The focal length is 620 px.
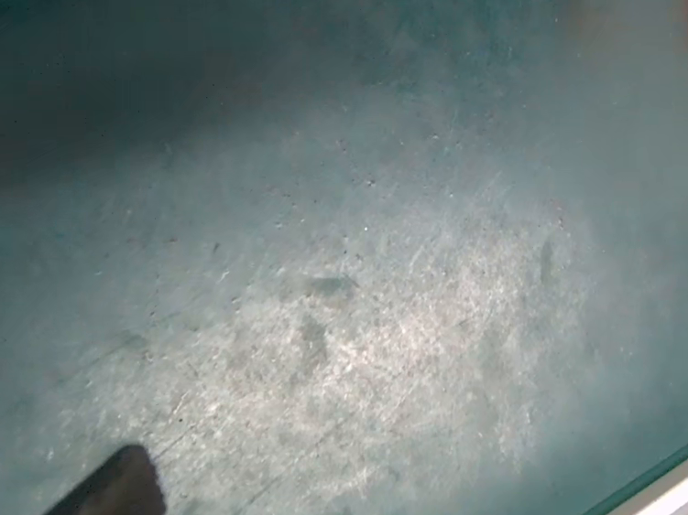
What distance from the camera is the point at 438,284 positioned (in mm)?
241

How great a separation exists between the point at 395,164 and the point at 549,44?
3.18 inches

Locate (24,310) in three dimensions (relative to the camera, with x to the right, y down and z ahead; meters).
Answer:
(-0.091, 0.012, 0.207)

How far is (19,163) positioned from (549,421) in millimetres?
214

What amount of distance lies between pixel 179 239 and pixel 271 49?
65mm

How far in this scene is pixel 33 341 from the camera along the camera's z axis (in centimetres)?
21.0

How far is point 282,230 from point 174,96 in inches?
2.13

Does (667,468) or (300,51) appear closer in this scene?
(300,51)

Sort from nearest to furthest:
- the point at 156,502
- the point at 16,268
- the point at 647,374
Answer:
the point at 156,502
the point at 16,268
the point at 647,374

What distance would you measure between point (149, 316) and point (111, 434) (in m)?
0.036

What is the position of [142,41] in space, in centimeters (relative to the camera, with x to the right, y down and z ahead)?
(-6.1, -6.4, 19.9)

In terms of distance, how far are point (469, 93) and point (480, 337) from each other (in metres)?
0.092

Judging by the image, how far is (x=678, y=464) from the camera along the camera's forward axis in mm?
292

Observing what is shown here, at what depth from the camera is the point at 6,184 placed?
19.9 centimetres

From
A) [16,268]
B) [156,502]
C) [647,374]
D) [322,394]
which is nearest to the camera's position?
[156,502]

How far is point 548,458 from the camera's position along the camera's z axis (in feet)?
0.885

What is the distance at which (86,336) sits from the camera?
0.213 m

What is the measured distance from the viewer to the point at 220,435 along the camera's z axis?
9.06 inches

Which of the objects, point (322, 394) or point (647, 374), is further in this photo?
point (647, 374)

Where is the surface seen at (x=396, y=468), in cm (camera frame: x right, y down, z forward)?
(2.2, 7.3, 25.1)

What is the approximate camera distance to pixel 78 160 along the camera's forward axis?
0.202 m

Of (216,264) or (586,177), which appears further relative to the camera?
(586,177)

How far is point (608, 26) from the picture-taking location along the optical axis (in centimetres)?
23.9
